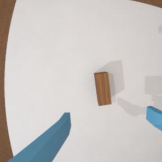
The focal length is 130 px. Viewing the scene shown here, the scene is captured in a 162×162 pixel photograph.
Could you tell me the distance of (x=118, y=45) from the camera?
1.079 feet

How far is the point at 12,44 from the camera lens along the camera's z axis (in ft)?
1.15

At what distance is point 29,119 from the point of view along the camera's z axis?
0.38m

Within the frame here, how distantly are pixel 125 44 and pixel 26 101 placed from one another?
33.5cm

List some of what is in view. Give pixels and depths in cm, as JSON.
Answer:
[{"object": "block", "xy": [102, 88], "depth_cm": 29.6}]

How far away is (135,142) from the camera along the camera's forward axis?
361 millimetres

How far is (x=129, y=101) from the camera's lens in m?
0.34

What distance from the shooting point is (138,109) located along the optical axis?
34.7cm

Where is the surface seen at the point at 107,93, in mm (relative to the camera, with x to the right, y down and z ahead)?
(64, 29, 296)

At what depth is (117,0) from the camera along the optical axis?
312 millimetres

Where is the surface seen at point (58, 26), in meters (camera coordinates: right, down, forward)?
(-0.065, -0.150, 0.334)

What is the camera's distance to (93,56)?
33.8 centimetres
